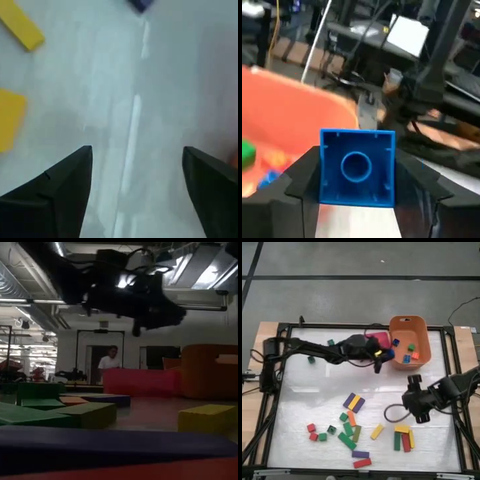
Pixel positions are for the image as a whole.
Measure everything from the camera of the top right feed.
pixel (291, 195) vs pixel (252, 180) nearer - pixel (291, 195)
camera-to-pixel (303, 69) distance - 104.1 inches
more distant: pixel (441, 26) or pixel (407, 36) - pixel (407, 36)
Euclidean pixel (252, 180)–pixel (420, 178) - 10.4 inches
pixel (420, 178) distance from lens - 2.9 inches
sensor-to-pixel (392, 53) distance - 27.3 inches
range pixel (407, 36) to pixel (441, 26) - 13.6 inches
